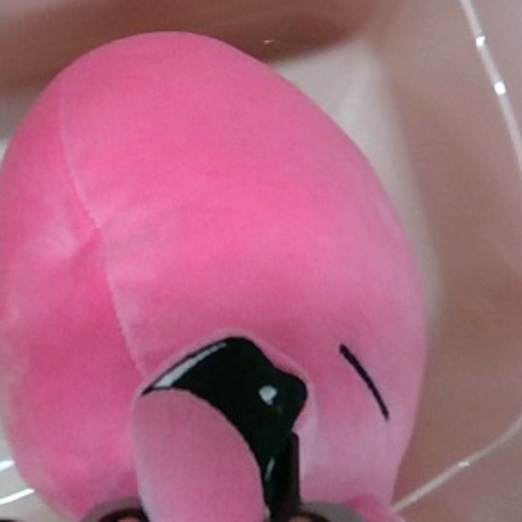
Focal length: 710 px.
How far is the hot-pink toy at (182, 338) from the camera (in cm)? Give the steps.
True span ~ 12.6 cm
Edges: (18, 464), (381, 187)
Span in pixels = sqrt((381 - 18)**2 + (464 - 187)**2) = 457 px
Depth = focal length * true span / span in pixels = 710 * 12.6 / 457 = 19.6 cm
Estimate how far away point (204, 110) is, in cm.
20.6
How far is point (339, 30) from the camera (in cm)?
34.9
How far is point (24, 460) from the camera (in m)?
0.179
